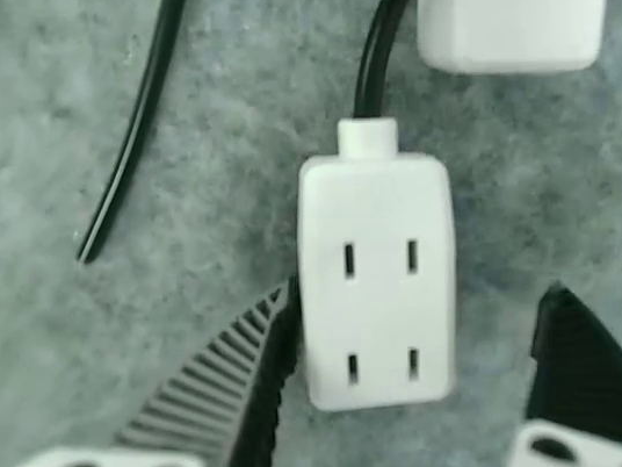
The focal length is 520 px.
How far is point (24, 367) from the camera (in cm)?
11.2
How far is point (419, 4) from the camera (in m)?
0.10
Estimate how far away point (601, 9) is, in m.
0.09
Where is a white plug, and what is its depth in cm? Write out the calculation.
Location: (376, 231)
Endpoints: (372, 120), (381, 405)
Apparent span = √((381 - 372)² + (405 - 120)²) = 285 px
True span ≈ 5.5 cm
Depth = focal length · true span / apparent span = 520 · 5.5 / 285 = 10.0 cm
